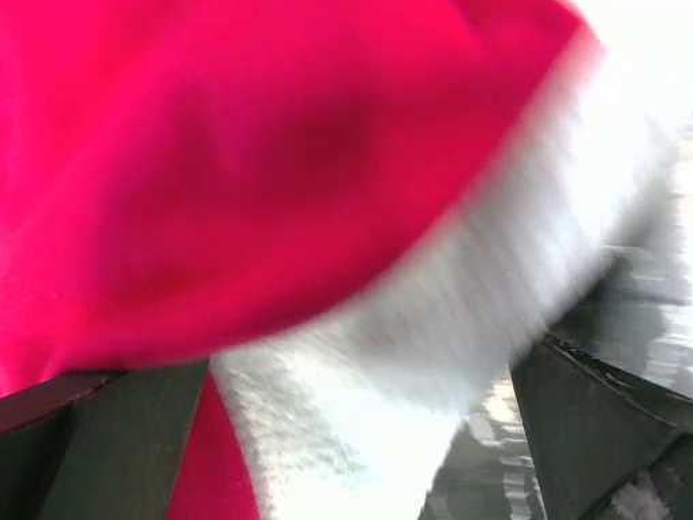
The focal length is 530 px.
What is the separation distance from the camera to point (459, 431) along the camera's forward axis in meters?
0.175

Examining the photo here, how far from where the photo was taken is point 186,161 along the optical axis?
136 millimetres

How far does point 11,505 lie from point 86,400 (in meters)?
0.020

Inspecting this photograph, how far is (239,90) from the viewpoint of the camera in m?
0.131

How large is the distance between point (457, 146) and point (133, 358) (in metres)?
0.088

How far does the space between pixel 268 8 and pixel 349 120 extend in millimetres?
33

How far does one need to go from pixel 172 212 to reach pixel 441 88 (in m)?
0.075

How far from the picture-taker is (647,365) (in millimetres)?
145

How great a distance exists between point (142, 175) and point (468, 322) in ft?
0.304

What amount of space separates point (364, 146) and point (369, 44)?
24 millimetres

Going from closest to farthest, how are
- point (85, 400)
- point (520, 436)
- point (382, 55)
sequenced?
point (85, 400)
point (382, 55)
point (520, 436)

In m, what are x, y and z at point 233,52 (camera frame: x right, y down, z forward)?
(-0.027, -0.050, 0.129)

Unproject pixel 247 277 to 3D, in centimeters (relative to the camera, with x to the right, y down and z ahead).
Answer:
(-2.5, 0.5, 13.8)

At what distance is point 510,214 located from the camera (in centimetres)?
13.3

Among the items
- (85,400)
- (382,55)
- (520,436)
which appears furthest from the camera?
(520,436)

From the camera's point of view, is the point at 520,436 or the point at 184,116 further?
the point at 520,436

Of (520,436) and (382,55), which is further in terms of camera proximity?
(520,436)

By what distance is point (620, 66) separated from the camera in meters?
0.122

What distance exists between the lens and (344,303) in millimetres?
141

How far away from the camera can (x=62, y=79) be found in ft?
0.459

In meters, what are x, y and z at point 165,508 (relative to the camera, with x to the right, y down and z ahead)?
(-0.042, 0.057, 0.122)

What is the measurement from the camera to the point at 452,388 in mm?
147
